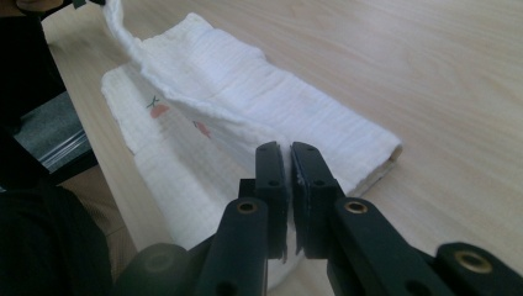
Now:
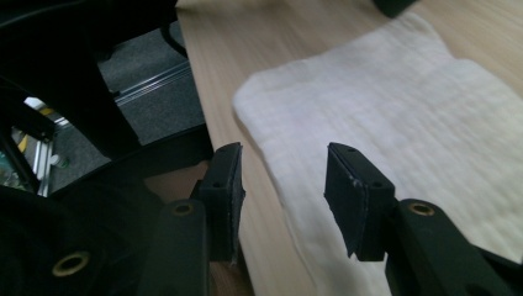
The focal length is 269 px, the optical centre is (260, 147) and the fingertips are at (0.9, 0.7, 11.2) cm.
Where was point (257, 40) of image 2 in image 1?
[107, 52]
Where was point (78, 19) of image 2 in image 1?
out of view
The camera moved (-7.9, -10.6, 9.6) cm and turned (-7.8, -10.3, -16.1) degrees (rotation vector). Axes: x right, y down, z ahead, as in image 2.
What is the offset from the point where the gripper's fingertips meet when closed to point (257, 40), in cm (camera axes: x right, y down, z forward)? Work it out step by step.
Same point in image 1: (107, 52)
Lens distortion: small
With the camera's turn undone = (107, 52) rotated by (7.8, 10.3, 16.1) degrees = (193, -15)
Disparity in x = 193 - 257 = -64 px
Pixels from centre = 193 - 260 = -67 px
Depth = (focal length * move right - pixels from centre * move ahead) / disparity = (269 * (-7.9) - (-67) * 9.6) / (-64) = (-2125.1 - (-643.2)) / (-64) = -1481.9 / (-64) = 23.2 cm
Right of the camera = (x - centre x) * depth / focal length = (257 - 260) * 23.2 / 269 = -0.3 cm
Down from the camera = (y - centre y) * depth / focal length = (40 - 147) * 23.2 / 269 = -9.2 cm
Offset = (right, down, depth) - fingertips = (-0.3, -9.2, 23.2) - (0.9, 0.7, 11.2) = (-1.2, -9.9, 12.0) cm
If I closed now, would that point be between the fingertips? no
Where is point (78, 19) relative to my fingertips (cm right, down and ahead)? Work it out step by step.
Same point in image 1: out of view, so can't triangulate
Estimated depth ~ 25.1 cm
Right of the camera ~ -17.2 cm
Down from the camera ~ -12.1 cm
Offset = (right, down, depth) - fingertips = (-17.2, -12.1, 25.1) - (0.9, 0.7, 11.2) = (-18.1, -12.8, 13.9) cm
If I closed now, would that point be between the fingertips? no
